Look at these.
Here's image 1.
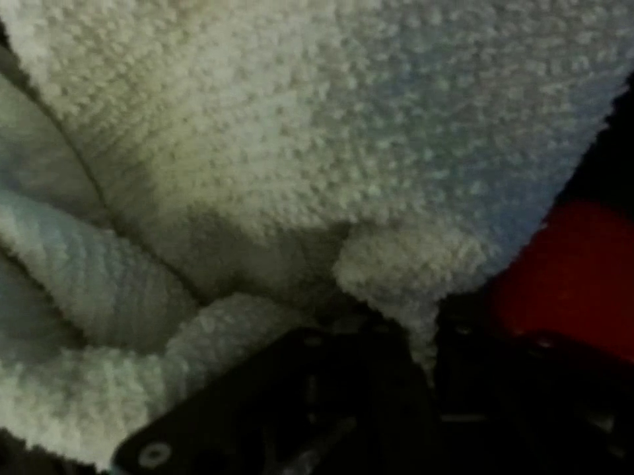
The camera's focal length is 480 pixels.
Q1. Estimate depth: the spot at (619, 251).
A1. 14.8 centimetres.

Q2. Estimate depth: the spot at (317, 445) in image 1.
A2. 11.9 centimetres.

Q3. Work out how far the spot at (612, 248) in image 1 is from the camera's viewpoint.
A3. 14.7 centimetres.

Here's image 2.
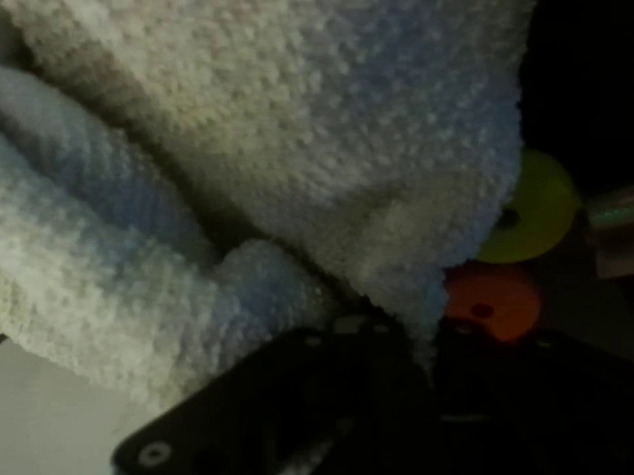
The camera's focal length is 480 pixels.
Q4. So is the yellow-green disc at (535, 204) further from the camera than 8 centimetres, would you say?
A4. Yes.

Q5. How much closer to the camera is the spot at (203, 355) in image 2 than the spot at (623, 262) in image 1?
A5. 2.9 centimetres.

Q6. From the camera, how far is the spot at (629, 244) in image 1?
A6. 14.9 centimetres.

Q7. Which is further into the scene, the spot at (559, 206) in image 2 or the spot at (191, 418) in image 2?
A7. The spot at (559, 206) in image 2.

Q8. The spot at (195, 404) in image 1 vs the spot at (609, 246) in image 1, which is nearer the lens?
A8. The spot at (195, 404) in image 1.

